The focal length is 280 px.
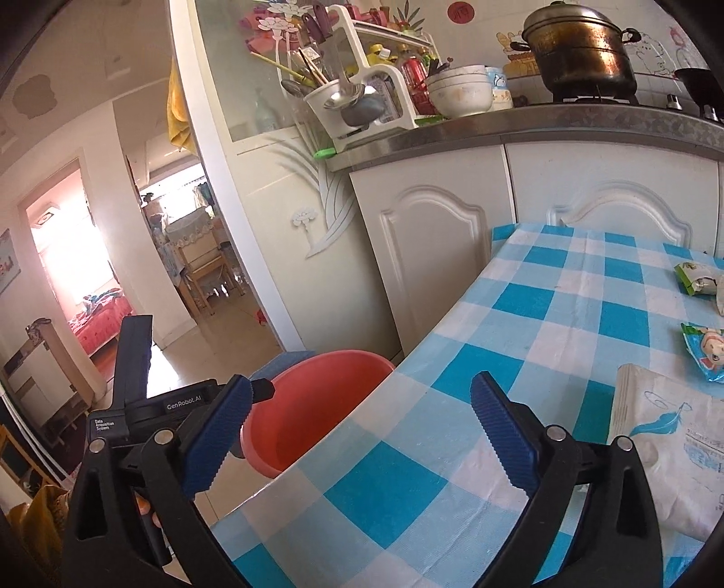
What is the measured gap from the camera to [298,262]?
71.6 centimetres

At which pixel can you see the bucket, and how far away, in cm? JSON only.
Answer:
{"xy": [317, 407], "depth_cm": 43.8}

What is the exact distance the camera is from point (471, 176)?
45.2 cm

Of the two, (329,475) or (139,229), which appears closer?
(329,475)

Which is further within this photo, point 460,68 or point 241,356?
point 241,356

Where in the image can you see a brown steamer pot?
[582, 50]

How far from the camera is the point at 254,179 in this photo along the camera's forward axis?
23.41 inches

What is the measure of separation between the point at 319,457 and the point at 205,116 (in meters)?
0.67

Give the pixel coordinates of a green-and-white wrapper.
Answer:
(699, 278)

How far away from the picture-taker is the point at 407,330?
0.85 meters

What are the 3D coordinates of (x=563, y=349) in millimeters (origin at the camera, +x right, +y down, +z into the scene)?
(163, 41, 183)

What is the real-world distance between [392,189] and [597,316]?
51.1 cm

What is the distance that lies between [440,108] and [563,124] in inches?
9.69

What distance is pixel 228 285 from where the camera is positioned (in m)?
2.61

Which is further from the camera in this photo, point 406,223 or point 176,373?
point 176,373

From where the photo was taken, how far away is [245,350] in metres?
1.60

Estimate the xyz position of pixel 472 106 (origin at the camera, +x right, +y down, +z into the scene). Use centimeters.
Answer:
(19.6, -35.0, 38.7)

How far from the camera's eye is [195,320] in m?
2.36

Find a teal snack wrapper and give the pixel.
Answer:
[706, 351]

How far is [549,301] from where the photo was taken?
9.34 inches

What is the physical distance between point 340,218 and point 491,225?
43.6cm
